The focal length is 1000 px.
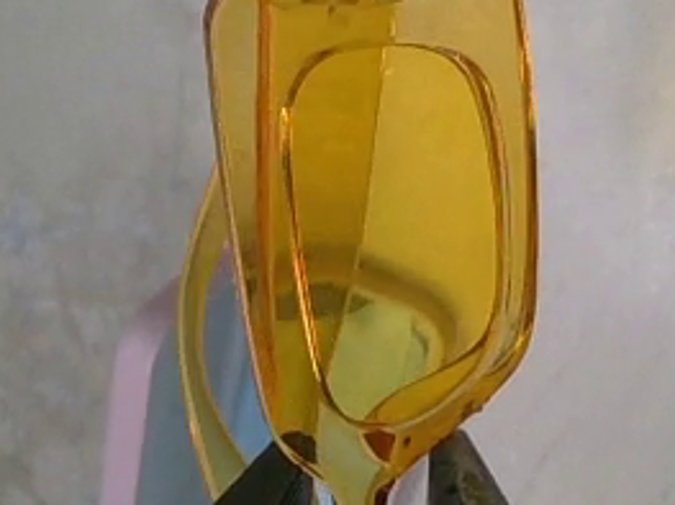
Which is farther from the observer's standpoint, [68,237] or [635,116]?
[68,237]

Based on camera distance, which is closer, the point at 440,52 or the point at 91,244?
the point at 440,52

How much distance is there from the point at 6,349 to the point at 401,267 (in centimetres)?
35.8

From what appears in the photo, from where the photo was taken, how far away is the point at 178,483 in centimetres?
37.1

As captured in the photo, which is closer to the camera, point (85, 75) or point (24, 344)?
point (85, 75)

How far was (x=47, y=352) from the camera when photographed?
0.44 m

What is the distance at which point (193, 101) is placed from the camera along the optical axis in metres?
0.36

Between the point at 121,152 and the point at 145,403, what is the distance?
108 millimetres

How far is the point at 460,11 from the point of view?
13.0cm

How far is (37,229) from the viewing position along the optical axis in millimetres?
417

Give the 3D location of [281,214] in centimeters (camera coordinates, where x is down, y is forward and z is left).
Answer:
(-0.5, 12.7, 0.7)

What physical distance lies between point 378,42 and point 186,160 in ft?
0.83

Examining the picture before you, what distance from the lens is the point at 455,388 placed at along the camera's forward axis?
13.6cm

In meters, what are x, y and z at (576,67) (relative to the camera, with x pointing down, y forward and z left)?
(-0.056, 0.301, -0.073)

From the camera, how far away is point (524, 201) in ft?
0.45

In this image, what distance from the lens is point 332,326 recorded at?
5.13 inches

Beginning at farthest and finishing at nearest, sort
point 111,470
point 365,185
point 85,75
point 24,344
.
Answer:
point 24,344
point 85,75
point 111,470
point 365,185

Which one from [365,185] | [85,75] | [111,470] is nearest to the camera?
[365,185]

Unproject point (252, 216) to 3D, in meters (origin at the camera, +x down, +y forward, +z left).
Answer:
(-0.004, 0.126, 0.010)

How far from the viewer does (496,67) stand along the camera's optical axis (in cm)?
13.3

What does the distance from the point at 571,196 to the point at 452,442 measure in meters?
0.20

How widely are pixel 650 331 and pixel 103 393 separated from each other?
23.7 centimetres

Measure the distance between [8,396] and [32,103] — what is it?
14.5 cm
